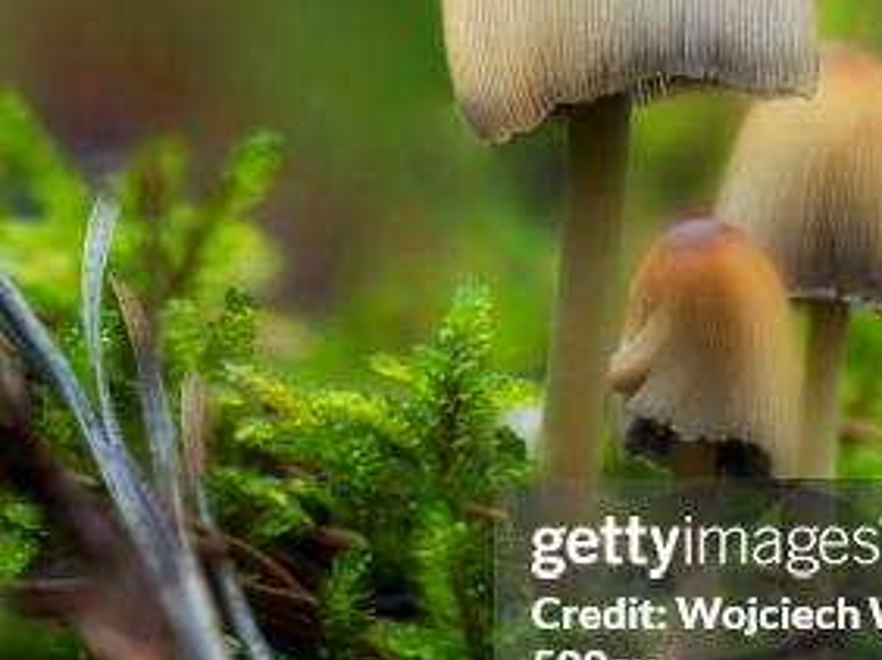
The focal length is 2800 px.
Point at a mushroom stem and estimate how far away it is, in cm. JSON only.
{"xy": [586, 289], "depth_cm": 16.0}
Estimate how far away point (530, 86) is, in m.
0.15
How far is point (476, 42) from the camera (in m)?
0.15
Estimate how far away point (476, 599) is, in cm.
14.2
